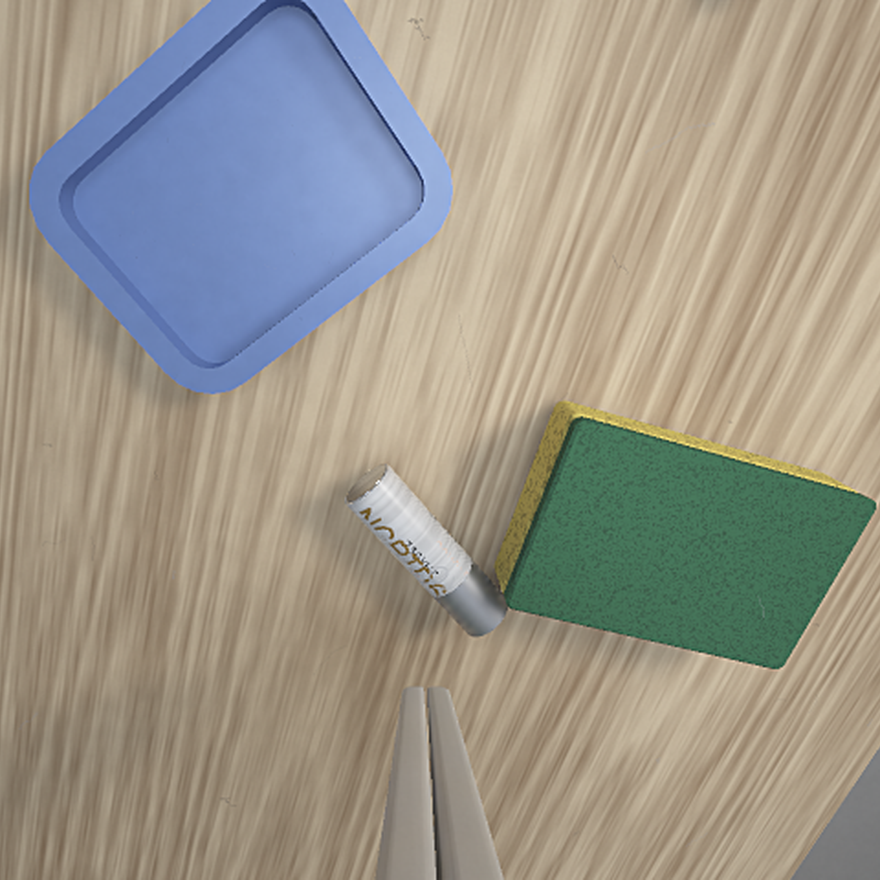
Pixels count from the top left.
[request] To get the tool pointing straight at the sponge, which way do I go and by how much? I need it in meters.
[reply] right by 0.078, then up by 0.024
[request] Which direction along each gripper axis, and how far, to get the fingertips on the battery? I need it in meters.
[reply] right by 0.002, then up by 0.018, then forward by 0.042
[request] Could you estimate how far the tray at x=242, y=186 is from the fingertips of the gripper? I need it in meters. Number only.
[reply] 0.145
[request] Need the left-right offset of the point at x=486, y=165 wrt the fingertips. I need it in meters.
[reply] right by 0.019
